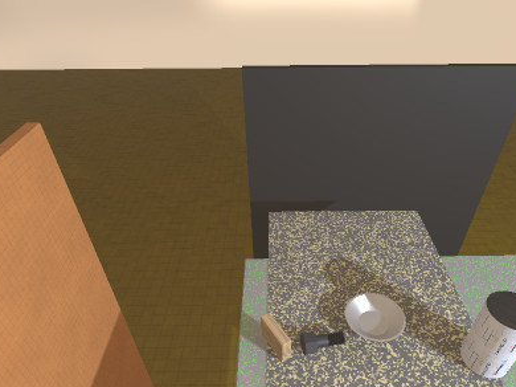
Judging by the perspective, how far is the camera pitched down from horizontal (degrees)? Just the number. 34
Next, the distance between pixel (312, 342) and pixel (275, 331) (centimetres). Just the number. 5.7
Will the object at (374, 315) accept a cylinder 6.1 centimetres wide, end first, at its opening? Yes
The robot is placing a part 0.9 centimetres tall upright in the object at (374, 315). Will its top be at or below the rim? Yes
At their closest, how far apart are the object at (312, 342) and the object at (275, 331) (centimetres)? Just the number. 1.9
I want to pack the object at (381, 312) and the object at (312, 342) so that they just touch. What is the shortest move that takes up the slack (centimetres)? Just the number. 1.5
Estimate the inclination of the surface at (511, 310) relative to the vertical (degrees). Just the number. 90
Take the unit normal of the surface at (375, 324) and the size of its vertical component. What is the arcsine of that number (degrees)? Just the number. 90
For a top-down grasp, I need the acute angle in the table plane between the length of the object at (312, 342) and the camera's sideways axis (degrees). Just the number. 8
